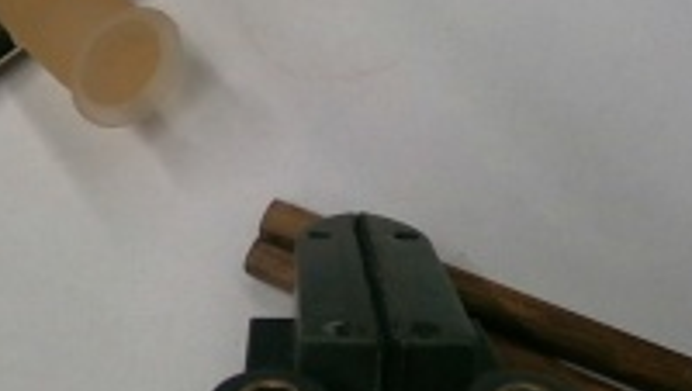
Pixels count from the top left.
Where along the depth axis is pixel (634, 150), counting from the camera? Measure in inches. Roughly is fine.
5 in

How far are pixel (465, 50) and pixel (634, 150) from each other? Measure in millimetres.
33 mm

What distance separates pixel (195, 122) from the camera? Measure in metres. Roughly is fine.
0.13 m

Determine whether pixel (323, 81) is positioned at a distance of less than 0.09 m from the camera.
no

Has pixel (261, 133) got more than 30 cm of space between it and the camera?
no

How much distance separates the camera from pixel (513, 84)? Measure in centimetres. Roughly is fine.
13 cm

